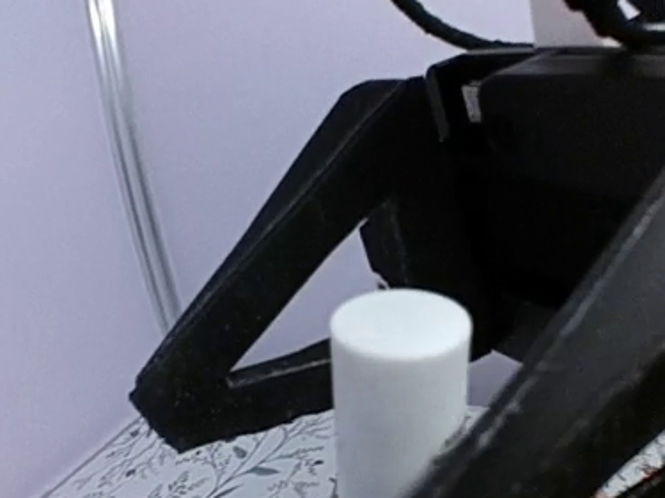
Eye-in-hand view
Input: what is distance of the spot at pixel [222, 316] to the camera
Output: I'd estimate 10.2 cm.
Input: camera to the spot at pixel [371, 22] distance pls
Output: About 62.7 cm.
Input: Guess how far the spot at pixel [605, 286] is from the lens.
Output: 5.4 cm or so.
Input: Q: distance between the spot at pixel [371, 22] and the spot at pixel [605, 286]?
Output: About 62.5 cm apart.
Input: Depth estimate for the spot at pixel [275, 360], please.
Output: Somewhere near 11.3 cm.
